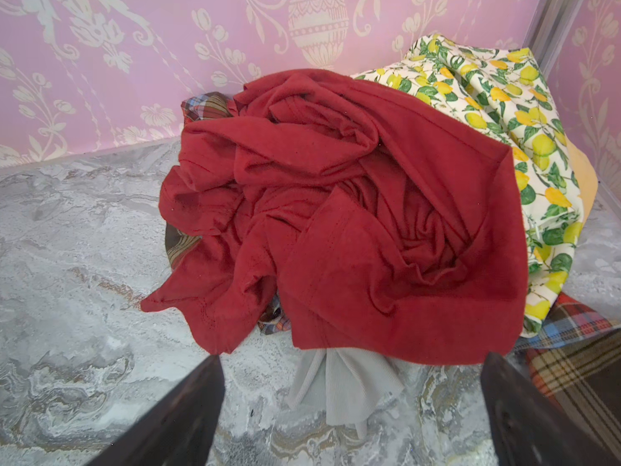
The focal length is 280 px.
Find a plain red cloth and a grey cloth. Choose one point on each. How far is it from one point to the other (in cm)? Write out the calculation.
Plain red cloth: at (346, 198), depth: about 22.3 cm
Grey cloth: at (343, 384), depth: about 22.0 cm
Gap across the image: about 13.7 cm
Depth gap = 22.3 - 22.0 = 0.3 cm
Total distance = sqrt(gap across the image^2 + depth gap^2) = sqrt(13.7^2 + 0.3^2) = 13.7 cm
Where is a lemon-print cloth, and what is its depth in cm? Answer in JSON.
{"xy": [486, 86], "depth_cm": 32.0}
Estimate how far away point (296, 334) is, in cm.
22.1
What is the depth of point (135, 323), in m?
0.288
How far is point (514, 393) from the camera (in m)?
0.075
